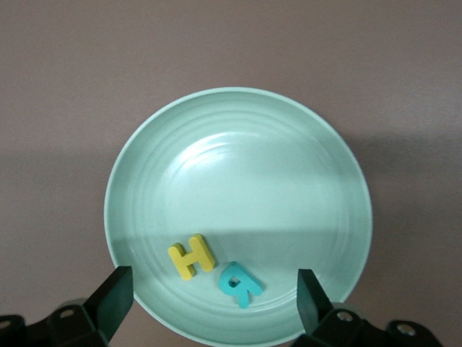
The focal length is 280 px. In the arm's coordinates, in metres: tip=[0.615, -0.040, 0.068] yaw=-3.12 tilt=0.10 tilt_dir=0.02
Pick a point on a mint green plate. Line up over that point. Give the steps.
Mint green plate: pixel (240, 166)
Spot straight below the gripper: (229, 243)
Offset right in the image ≈ 0.010 m
Offset up in the image ≈ 0.065 m
Image right, in the arm's axes = (cos(yaw), sin(yaw)) = (cos(-3.12), sin(-3.12)) = (-1.000, -0.022)
Image up, in the arm's axes = (-sin(yaw), cos(yaw)) = (0.022, -1.000)
Move = offset right × image right + offset up × image up = 0.010 × (-1.000, -0.022) + 0.065 × (0.022, -1.000) = (-0.009, -0.065) m
Target = tip + move = (0.615, -0.040) + (-0.009, -0.065) = (0.606, -0.105) m
Distance to move = √((-0.009)² + (-0.065)²) = 0.066 m
Lined up already (within 0.02 m)? 0.066 ≥ 0.02, so no
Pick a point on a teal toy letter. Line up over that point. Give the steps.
Teal toy letter: pixel (238, 282)
Spot straight below the gripper: (229, 243)
Offset right in the image ≈ 0.007 m
Offset up in the image ≈ -0.031 m
Image right, in the arm's axes = (cos(yaw), sin(yaw)) = (cos(-3.12), sin(-3.12)) = (-1.000, -0.022)
Image up, in the arm's axes = (-sin(yaw), cos(yaw)) = (0.022, -1.000)
Move = offset right × image right + offset up × image up = 0.007 × (-1.000, -0.022) + (-0.031) × (0.022, -1.000) = (-0.008, 0.031) m
Target = tip + move = (0.615, -0.040) + (-0.008, 0.031) = (0.607, -0.009) m
Distance to move = √((-0.008)² + 0.031²) = 0.032 m
Lined up already (within 0.02 m)? 0.032 ≥ 0.02, so no
